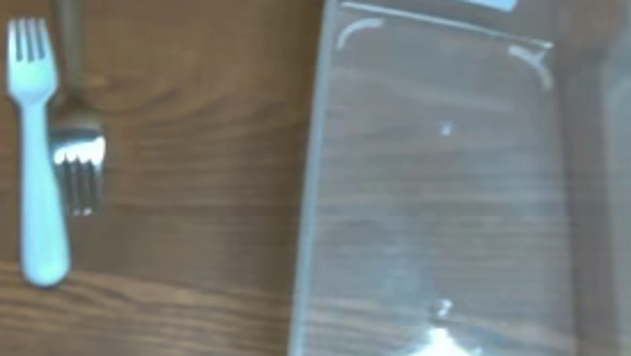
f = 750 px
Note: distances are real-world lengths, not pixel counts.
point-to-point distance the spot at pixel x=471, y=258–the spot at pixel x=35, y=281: 0.234 m
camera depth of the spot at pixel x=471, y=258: 0.426 m
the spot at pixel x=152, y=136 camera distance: 0.431 m
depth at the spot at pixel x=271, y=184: 0.428 m
